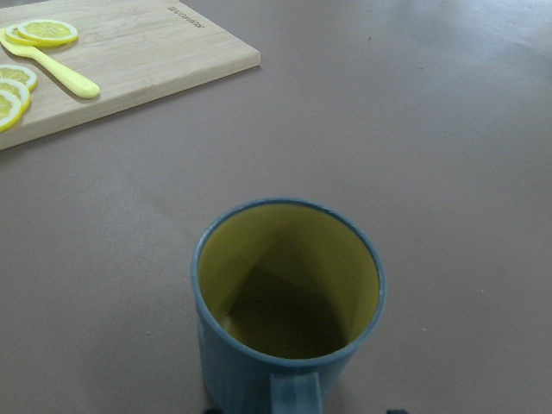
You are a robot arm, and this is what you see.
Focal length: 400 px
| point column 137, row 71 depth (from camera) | 41cm |
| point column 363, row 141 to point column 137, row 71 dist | 24cm |
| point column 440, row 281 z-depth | 30cm |
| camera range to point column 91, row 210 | 30cm |
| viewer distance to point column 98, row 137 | 36cm |
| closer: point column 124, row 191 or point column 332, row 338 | Point column 332, row 338 |
